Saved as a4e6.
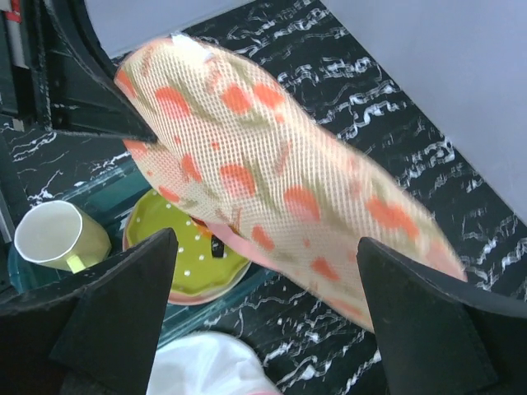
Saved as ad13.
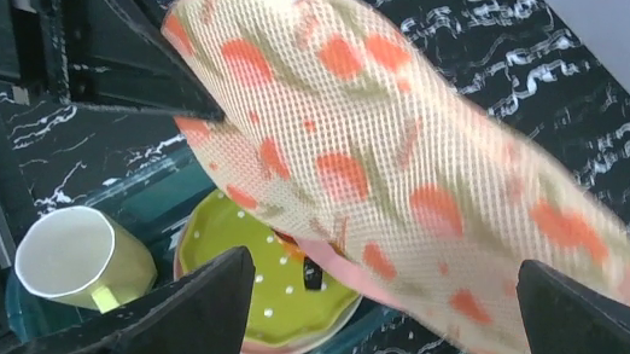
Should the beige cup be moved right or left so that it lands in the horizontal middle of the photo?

Right

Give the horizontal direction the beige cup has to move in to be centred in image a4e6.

Right

